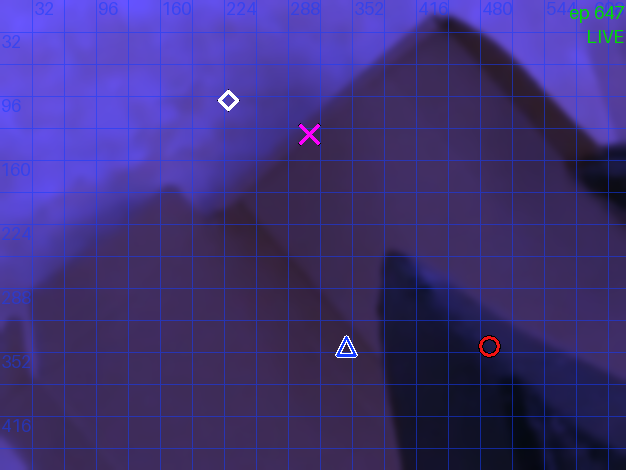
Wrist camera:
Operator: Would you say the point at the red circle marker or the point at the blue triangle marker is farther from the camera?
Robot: the point at the blue triangle marker
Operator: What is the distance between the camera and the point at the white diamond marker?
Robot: about 453 millimetres
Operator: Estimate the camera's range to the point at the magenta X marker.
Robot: about 404 millimetres
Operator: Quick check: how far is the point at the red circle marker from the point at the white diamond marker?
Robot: about 360 millimetres
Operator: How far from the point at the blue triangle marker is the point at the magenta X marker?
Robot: about 105 millimetres
